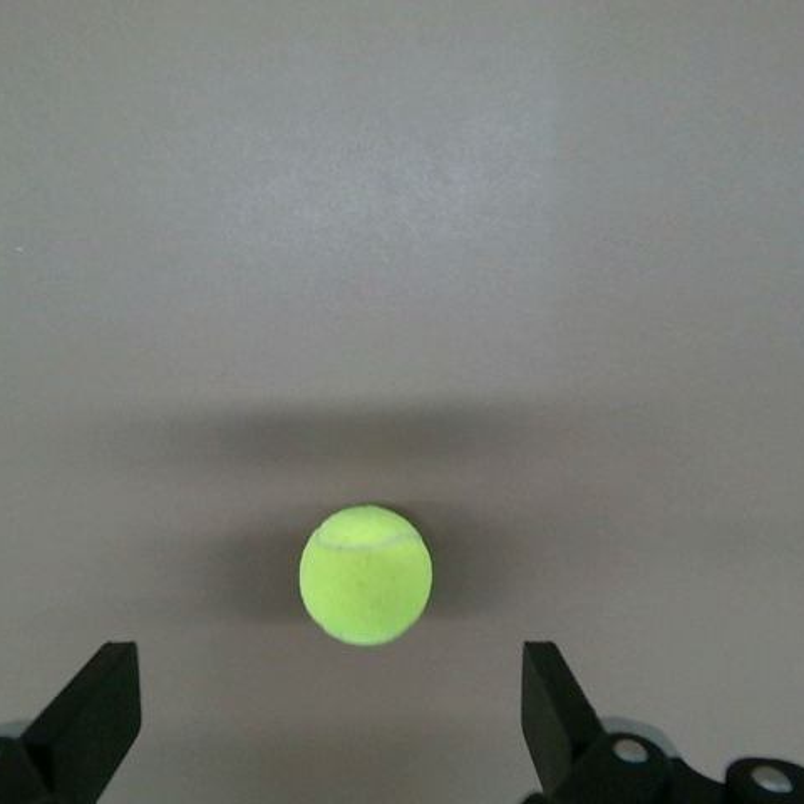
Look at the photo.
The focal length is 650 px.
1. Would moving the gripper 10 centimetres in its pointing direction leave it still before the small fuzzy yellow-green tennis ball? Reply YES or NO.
NO.
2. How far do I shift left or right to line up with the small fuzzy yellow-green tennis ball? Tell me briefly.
0.7 centimetres right, approximately.
